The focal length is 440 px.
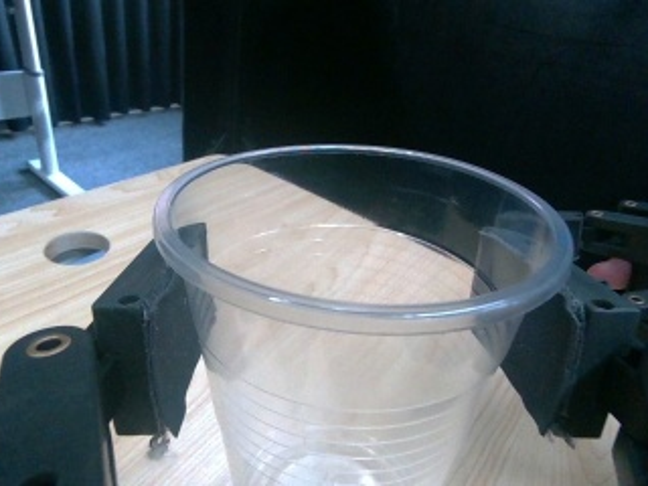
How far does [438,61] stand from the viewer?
1.13m

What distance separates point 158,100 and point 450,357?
8.643 ft

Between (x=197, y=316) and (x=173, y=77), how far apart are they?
2603mm

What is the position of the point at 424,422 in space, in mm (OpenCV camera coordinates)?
(17, 30, 75)

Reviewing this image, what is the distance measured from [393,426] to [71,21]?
2.31 meters

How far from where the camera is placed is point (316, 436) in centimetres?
7.6

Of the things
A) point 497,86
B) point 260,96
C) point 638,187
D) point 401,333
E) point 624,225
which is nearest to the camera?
point 401,333

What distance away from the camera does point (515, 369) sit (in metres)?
0.09

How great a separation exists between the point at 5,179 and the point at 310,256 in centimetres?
183.5

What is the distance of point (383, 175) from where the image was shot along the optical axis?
13.5 centimetres

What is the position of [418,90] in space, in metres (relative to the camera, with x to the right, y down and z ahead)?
(0.250, -0.409, 1.183)

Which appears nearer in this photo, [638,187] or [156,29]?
[638,187]

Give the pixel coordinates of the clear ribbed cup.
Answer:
[359, 335]

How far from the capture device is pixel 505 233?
0.328 ft

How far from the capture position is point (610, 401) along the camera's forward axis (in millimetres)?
76

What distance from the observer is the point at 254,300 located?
0.204 ft

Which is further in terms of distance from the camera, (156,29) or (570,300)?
(156,29)

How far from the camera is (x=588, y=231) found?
22.7cm
